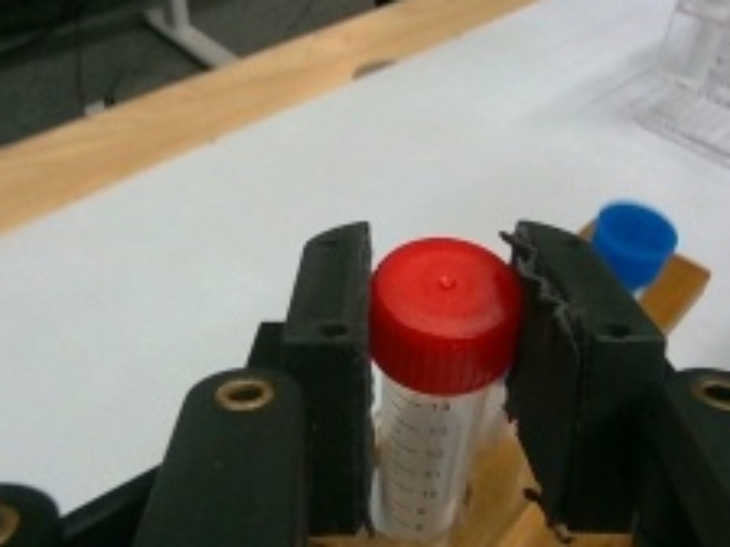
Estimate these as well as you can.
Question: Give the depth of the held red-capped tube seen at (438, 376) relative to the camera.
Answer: 9.0 cm

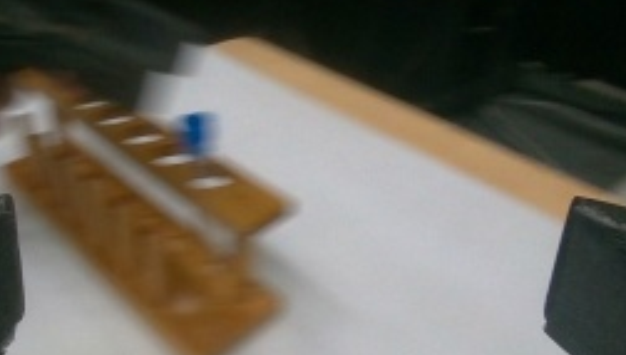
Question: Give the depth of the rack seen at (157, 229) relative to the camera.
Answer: 27.2 cm

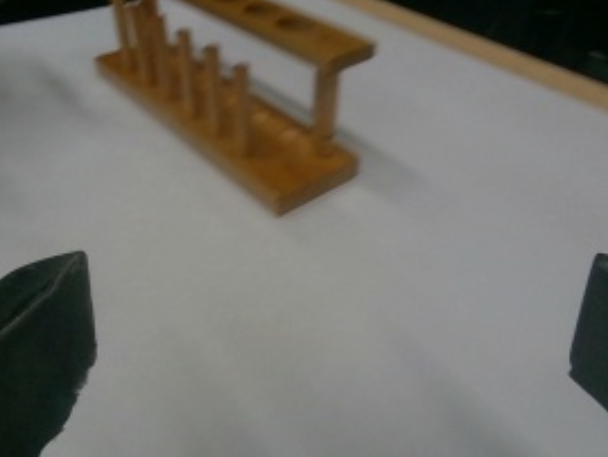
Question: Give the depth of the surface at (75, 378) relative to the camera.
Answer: 7.5 cm

